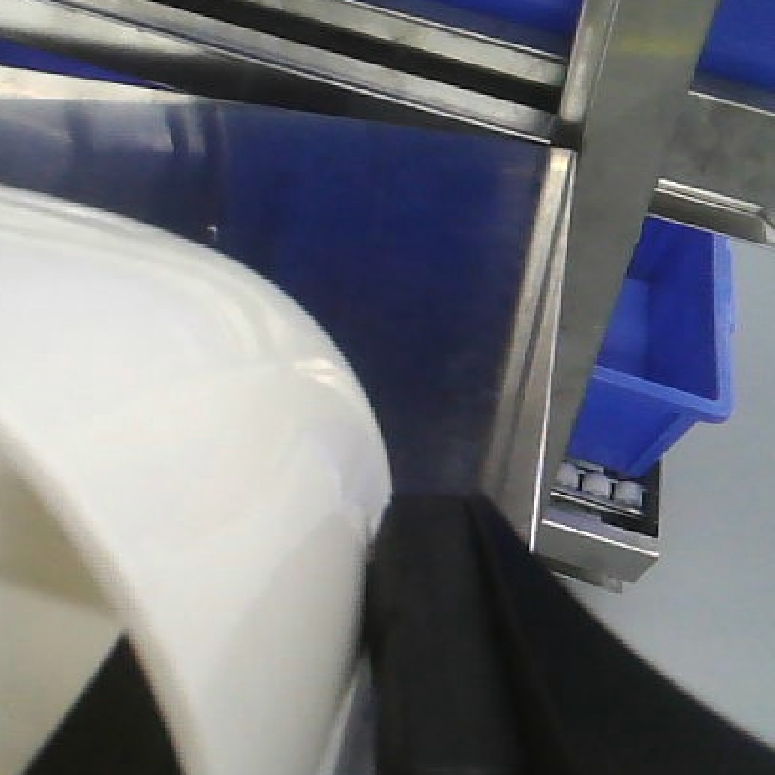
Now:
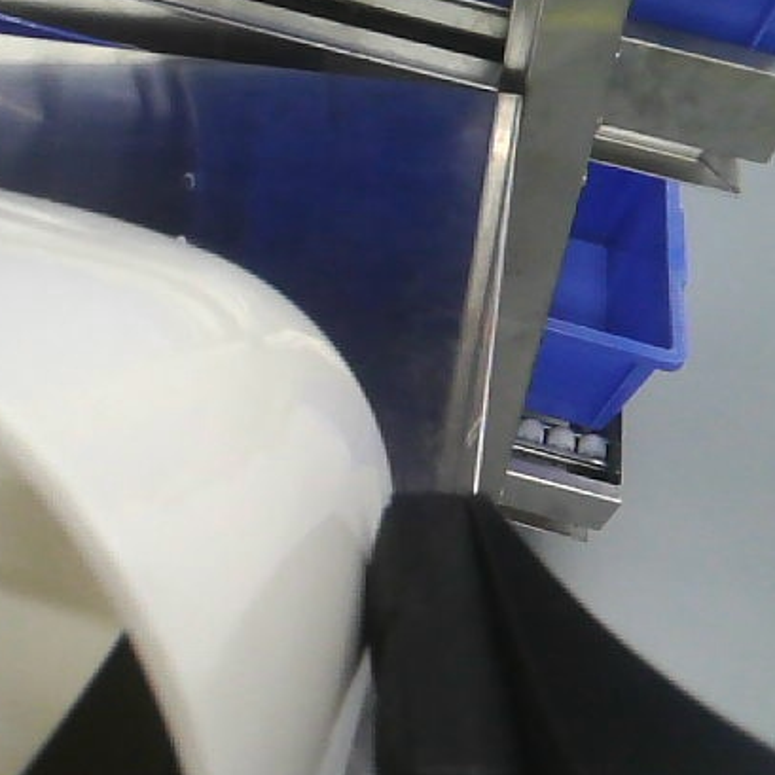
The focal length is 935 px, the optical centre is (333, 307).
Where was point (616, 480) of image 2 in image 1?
[654, 532]
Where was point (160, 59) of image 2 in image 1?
[195, 101]
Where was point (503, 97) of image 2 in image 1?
[554, 152]
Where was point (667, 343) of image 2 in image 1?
[713, 394]
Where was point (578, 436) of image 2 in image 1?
[614, 483]
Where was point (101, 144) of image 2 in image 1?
[132, 191]
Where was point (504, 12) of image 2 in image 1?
[561, 60]
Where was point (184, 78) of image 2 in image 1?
[220, 121]
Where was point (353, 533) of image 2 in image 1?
on the gripper
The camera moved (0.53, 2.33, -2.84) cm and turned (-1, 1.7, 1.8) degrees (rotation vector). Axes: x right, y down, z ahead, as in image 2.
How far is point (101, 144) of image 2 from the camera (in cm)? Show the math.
Match in image 1: (132, 191)
Lens distortion: small
Without the rotation = (132, 191) rotated by (1, -1.7, -1.8) degrees = (98, 180)
Parallax in y = 180 − 144 = 36 px
Pixels from centre = 180 − 307 = -127 px
Depth = (focal length × move down − pixels from centre × move ahead) ÷ parallax = (935 × 2.33 − (-127) × (-2.84)) ÷ 36 = (2178.55 − 360.68) ÷ 36 = 1817.87 ÷ 36 = 50.5 cm
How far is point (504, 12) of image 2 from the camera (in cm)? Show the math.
Match in image 1: (561, 60)
Lens distortion: small
Without the rotation = (561, 60) rotated by (1, -1.7, -1.8) degrees = (525, 38)
Parallax in y = 38 − 12 = 26 px
Pixels from centre = 38 − 307 = -269 px
Depth = (focal length × move down − pixels from centre × move ahead) ÷ parallax = (935 × 2.33 − (-269) × (-2.84)) ÷ 26 = (2178.55 − 763.96) ÷ 26 = 1414.59 ÷ 26 = 54.4 cm
